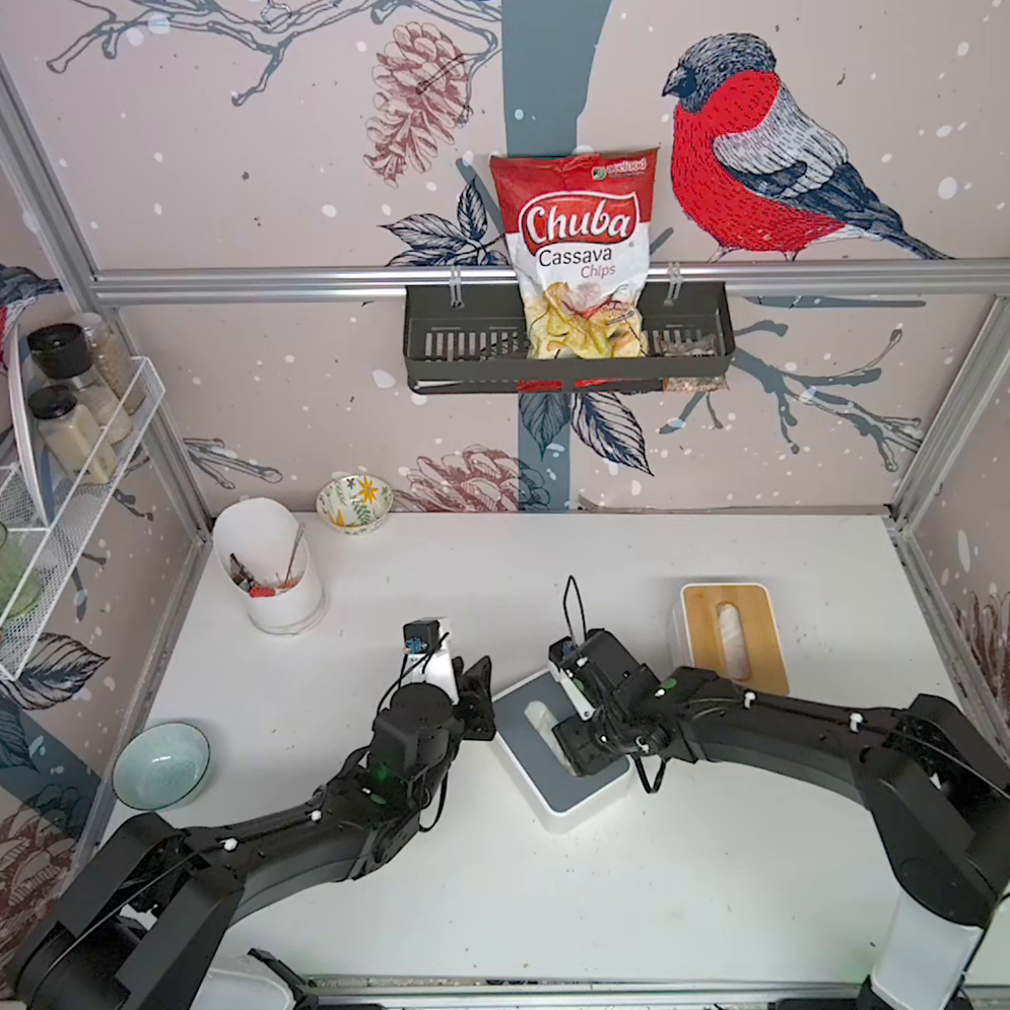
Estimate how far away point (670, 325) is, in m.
0.955
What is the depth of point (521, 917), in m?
0.827
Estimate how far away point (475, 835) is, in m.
0.892
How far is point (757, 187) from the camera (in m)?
0.897
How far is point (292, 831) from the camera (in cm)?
55.9
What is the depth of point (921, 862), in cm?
48.5
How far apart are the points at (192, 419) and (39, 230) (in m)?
0.306
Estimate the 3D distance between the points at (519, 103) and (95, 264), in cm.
55.6
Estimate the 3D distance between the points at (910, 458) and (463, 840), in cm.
92.5
